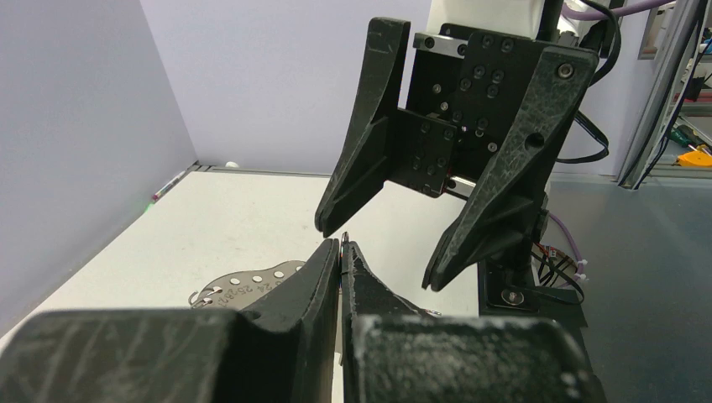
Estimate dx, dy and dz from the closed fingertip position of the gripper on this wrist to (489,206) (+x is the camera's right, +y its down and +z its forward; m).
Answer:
(0.065, -0.017, 0.011)

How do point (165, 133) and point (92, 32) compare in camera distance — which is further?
point (165, 133)

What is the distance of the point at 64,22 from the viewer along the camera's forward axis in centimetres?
64.5

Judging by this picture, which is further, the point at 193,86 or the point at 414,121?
the point at 193,86

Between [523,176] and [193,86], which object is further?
[193,86]

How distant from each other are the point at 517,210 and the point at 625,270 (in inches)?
19.98

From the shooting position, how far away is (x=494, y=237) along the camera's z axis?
0.189 meters

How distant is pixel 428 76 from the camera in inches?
8.41

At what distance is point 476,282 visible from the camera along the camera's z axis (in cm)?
56.1

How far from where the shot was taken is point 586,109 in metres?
0.702

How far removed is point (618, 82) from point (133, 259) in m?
0.962

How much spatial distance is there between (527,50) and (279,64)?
28.42 inches

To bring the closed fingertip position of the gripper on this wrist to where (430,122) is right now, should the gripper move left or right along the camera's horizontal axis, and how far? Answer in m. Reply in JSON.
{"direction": "right", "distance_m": 0.050}

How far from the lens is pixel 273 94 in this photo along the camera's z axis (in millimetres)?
852

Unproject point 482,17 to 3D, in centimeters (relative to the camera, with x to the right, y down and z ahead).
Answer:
(7.0, -10.3, 19.6)

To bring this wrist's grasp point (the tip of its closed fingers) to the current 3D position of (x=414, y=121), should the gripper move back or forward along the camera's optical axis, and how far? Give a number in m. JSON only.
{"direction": "forward", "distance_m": 0.067}

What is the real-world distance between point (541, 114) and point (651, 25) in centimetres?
66.9

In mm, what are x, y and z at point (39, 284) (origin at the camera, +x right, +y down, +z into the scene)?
(-560, 139, 639)

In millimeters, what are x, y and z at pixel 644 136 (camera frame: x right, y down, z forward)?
(536, -129, 662)

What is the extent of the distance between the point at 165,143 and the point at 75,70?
26.0 cm

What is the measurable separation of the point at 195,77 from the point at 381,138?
828mm

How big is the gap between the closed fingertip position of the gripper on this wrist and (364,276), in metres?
0.049

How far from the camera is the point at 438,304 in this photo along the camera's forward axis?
0.533m

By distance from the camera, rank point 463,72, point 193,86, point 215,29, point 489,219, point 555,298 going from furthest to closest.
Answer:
1. point 193,86
2. point 215,29
3. point 555,298
4. point 463,72
5. point 489,219

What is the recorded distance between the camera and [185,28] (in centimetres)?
81.0

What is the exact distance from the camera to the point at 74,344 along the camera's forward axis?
31mm

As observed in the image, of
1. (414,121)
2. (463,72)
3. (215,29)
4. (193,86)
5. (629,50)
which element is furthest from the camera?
(193,86)
